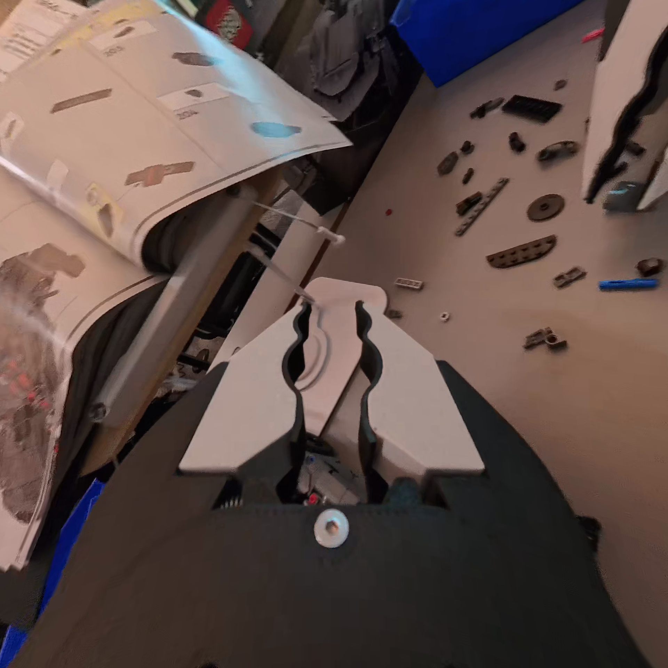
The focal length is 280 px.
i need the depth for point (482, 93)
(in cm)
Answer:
33.9 cm.
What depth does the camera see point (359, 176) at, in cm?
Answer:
45.1 cm.
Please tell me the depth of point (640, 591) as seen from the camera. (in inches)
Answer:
4.9 in.
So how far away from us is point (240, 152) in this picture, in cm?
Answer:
20.1 cm.
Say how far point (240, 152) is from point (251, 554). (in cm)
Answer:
23.4 cm.
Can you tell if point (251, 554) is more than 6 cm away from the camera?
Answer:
No.
